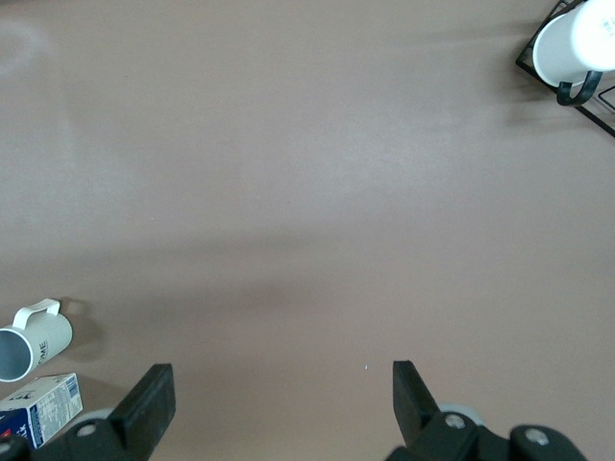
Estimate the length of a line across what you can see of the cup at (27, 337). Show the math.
Real size ≈ 8.1 cm
Opposite edges: (14, 319), (45, 362)
Size in the image = sqrt((45 - 14)^2 + (362 - 319)^2) = 53 px
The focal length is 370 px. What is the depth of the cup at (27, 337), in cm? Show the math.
Distance from the camera = focal length * real size / size in the image = 370 * 8.1 / 53 = 56.5 cm
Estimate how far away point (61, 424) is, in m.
0.595
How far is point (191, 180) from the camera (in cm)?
60.4
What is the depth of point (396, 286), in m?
0.613
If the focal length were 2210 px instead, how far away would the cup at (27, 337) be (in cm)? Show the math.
Distance from the camera = focal length * real size / size in the image = 2210 * 8.1 / 53 = 337.8 cm
